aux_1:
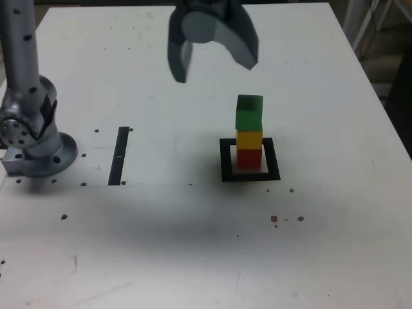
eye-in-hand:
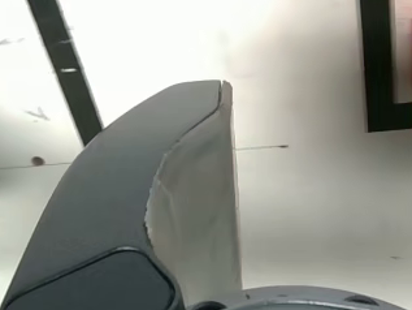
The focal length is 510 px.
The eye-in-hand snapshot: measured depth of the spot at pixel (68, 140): 35.4cm
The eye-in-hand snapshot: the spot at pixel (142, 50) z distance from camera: 30.7cm
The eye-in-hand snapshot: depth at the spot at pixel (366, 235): 35.4cm
